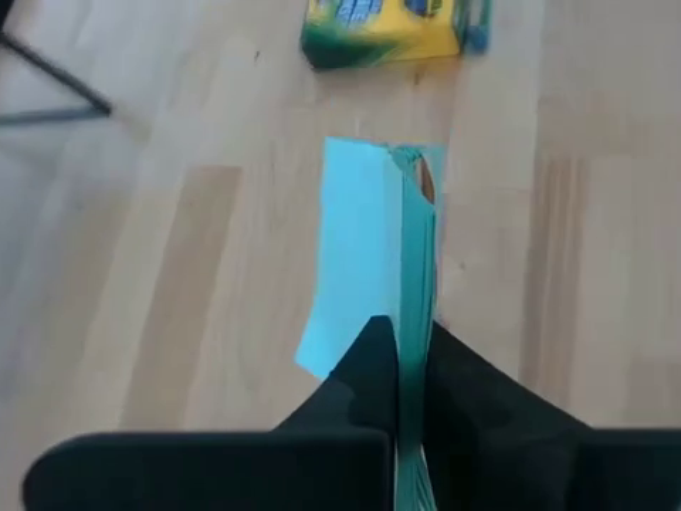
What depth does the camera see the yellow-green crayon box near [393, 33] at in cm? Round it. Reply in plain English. Looks like 27 centimetres.
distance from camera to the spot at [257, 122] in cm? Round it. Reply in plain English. Maybe 33 centimetres.
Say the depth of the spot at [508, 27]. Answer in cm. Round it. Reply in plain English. 27 centimetres or so.
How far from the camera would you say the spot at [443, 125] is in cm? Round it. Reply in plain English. About 27 centimetres.
